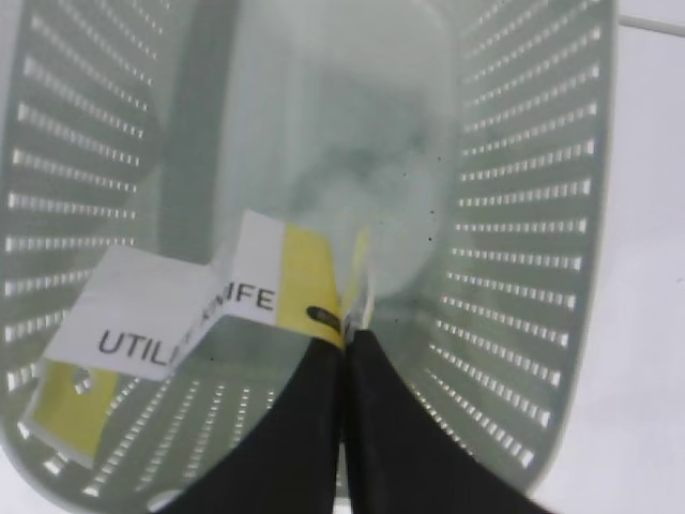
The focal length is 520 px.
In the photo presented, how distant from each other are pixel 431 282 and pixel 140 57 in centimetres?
15.0

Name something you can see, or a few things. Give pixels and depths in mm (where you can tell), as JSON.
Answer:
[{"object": "sage-green basket", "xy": [534, 214], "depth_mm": 178}, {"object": "waste paper", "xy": [161, 312]}]

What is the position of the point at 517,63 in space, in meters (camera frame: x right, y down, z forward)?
(0.065, -0.065, 0.198)

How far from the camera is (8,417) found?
13.0cm

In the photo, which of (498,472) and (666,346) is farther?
(666,346)

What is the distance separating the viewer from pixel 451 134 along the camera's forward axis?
236mm

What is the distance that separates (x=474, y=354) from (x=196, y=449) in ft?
0.330

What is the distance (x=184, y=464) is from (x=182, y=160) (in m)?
0.120

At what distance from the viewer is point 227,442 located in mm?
176

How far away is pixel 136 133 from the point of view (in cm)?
20.6

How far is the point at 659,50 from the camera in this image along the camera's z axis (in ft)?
0.807

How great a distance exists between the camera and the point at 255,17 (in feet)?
0.748

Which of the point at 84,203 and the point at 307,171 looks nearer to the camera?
the point at 84,203

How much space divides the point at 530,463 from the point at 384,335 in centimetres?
9.4

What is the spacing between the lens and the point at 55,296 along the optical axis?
0.521ft

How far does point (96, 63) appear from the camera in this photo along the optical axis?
0.562 ft

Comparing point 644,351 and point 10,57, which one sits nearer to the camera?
point 10,57

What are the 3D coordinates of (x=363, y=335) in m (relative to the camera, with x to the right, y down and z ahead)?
(0.004, 0.021, 0.113)
